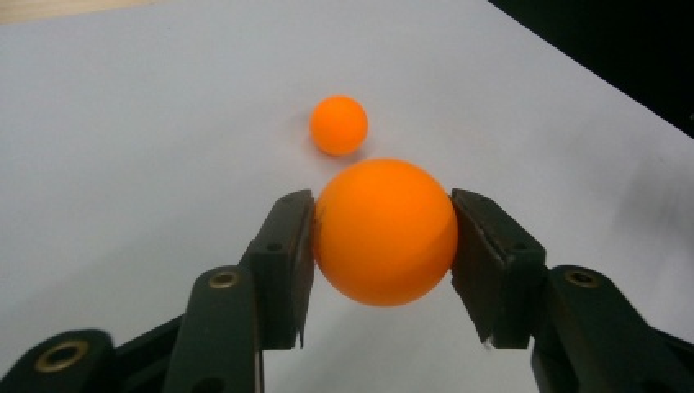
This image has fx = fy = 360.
<question>I'm checking: the held ball at (x=385, y=231) further than 3 cm from the camera? (yes/no)</question>
<answer>Yes.</answer>
<question>I'm checking: the point at (x=400, y=233) further than 10 cm from the camera? (yes/no)</question>
<answer>No.</answer>
<question>I'm checking: the point at (x=642, y=118) further than 20 cm from the camera? (yes/no)</question>
<answer>Yes.</answer>
<question>I'm checking: the point at (x=375, y=140) further than 49 cm from the camera? (yes/no)</question>
<answer>No.</answer>
<question>I'm checking: the point at (x=495, y=154) further than 54 cm from the camera? (yes/no)</question>
<answer>No.</answer>
<question>I'm checking: the point at (x=362, y=329) further than 40 cm from the camera? (yes/no)</question>
<answer>No.</answer>
